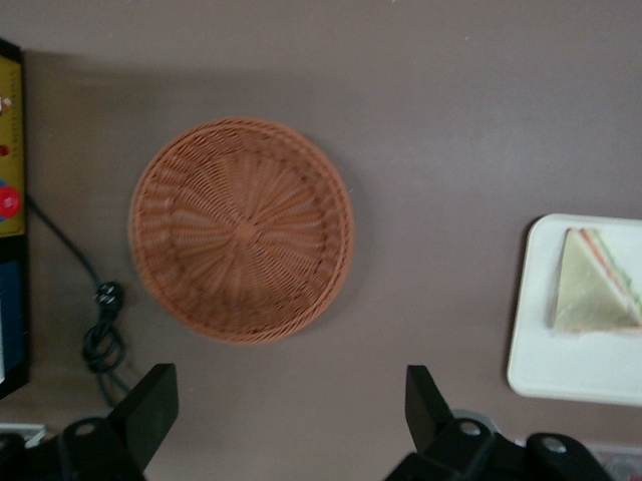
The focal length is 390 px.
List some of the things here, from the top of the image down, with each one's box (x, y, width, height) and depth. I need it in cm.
- round wicker basket: [129, 117, 225, 227]; 54.4 cm
- white plate: [508, 214, 134, 192]; 56.0 cm
- sandwich: [553, 228, 89, 104]; 54.6 cm

